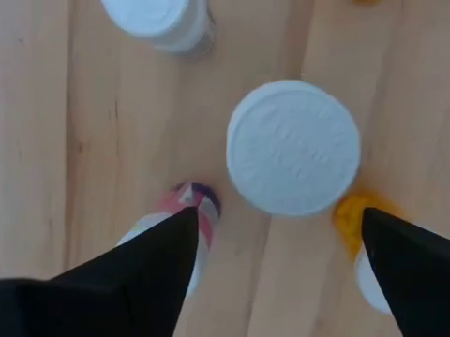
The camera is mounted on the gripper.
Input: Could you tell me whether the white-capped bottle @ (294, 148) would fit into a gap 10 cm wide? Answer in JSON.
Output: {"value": true}
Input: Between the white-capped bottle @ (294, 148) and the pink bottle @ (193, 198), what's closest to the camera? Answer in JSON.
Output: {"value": "white-capped bottle"}
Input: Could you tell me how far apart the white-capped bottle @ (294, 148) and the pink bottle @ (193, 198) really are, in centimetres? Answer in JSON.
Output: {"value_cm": 8.9}
